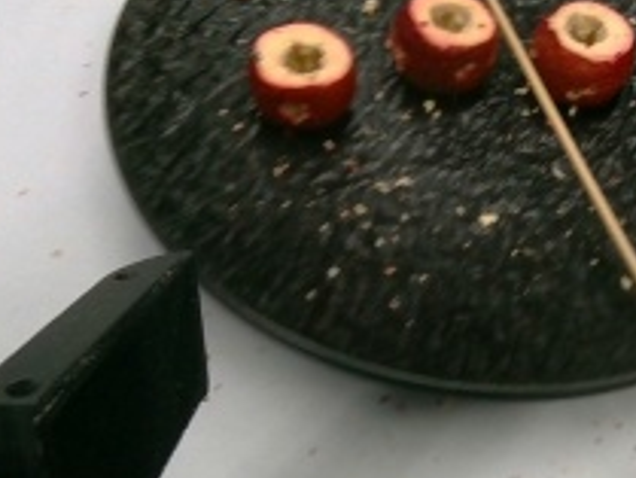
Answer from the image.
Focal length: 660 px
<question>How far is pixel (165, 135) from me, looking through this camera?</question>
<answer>0.180 m</answer>
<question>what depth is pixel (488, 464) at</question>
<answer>0.149 m</answer>
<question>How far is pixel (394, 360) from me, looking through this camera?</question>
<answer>0.140 m</answer>
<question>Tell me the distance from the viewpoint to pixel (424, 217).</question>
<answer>0.172 m</answer>
